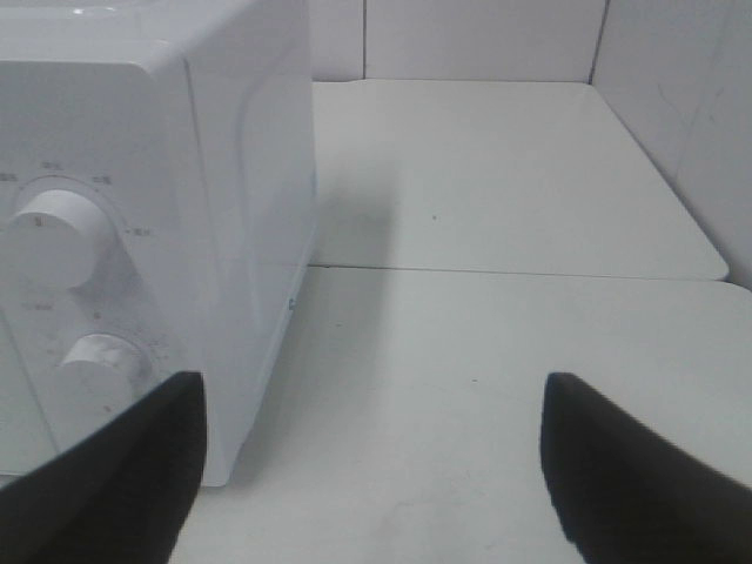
Q: Turning the camera which way, right or left, would succeed in moving the microwave at (158,167) toward the centre of the frame?
A: Left
Q: Would turning the camera to the right make the microwave at (158,167) drift toward the edge of the frame?
A: Yes
